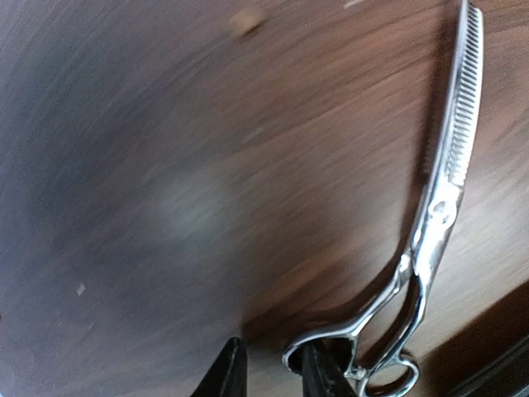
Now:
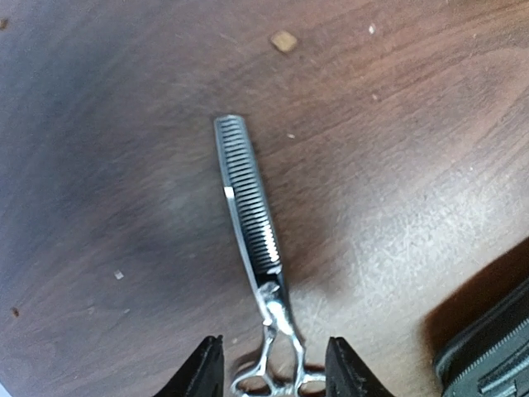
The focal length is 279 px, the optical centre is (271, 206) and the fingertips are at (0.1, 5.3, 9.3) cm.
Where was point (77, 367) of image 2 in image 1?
[53, 377]
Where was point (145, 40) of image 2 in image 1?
[96, 38]
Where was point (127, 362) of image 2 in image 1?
[97, 377]
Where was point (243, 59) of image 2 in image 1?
[202, 43]
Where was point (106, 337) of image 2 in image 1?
[75, 349]
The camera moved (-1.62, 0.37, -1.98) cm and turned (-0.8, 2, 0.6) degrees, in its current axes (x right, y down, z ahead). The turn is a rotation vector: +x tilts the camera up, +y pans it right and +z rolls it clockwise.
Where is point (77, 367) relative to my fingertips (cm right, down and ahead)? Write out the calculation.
In image 1: (53, 377)
Lens distortion: too large to triangulate
Depth by eye ~ 15.1 cm
Right of the camera ~ -14.7 cm
Down from the camera ~ 12.1 cm
Offset = (right, down, depth) - fingertips = (-14.7, 12.1, 15.1) - (0.1, 5.3, 9.3) = (-14.8, 6.8, 5.8) cm
Would closing now pinch that exact spot? no
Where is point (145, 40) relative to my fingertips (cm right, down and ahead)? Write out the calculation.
In image 1: (96, 38)
Lens distortion: too large to triangulate
Depth by eye ~ 9.9 cm
Right of the camera ~ -5.5 cm
Down from the camera ~ -7.3 cm
Offset = (right, down, depth) - fingertips = (-5.5, -7.3, 9.9) - (0.1, 5.3, 9.3) = (-5.6, -12.6, 0.6) cm
Would closing now pinch that exact spot? no
